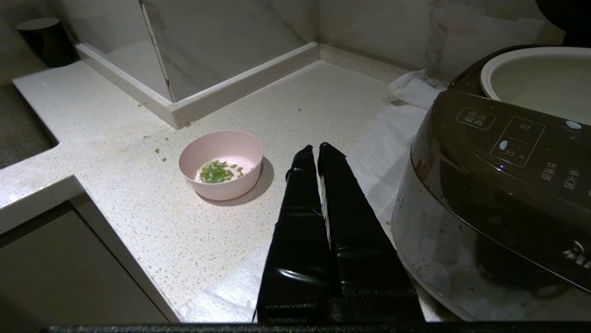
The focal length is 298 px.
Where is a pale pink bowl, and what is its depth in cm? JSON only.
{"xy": [222, 184], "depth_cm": 37.8}
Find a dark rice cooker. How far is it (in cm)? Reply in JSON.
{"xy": [484, 195], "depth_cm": 17.6}
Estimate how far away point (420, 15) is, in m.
0.561
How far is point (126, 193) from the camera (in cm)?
43.1
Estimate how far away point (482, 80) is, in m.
0.315
